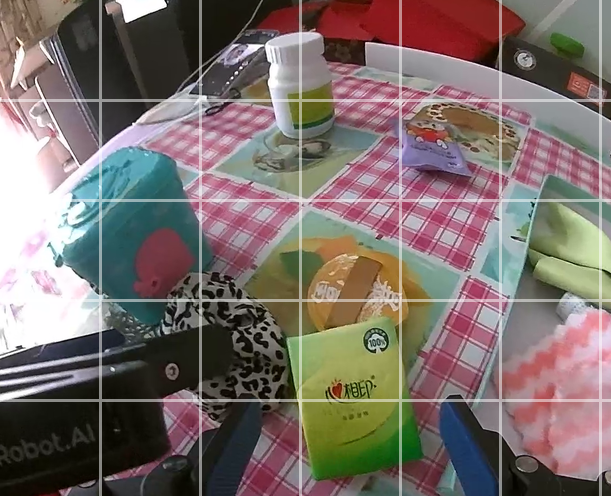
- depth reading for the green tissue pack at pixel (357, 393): 0.117 metres
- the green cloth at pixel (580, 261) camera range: 0.140 metres
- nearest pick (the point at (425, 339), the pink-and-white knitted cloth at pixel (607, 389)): the pink-and-white knitted cloth at pixel (607, 389)
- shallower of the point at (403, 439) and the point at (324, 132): the point at (403, 439)
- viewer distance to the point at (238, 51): 0.447 metres
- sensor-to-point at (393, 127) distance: 0.301 metres
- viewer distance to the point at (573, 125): 0.309 metres
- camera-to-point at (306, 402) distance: 0.120 metres
